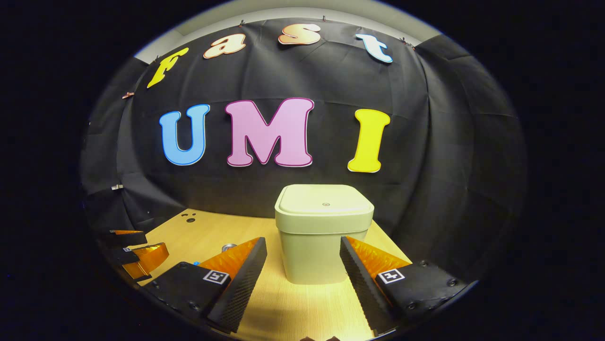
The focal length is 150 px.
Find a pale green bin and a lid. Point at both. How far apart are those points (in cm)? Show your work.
Pale green bin: pixel (324, 212), depth ~ 26.1 cm
Lid: pixel (307, 199), depth ~ 32.1 cm
Gap across the image ~ 3.2 cm
Depth gap = 32.1 - 26.1 = 6.0 cm
Distance = sqrt(gap across the image**2 + depth gap**2) = sqrt(3.2**2 + 6.0**2) = 6.8 cm
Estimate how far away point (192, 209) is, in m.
0.762
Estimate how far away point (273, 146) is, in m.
0.571
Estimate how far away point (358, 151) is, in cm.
58.5
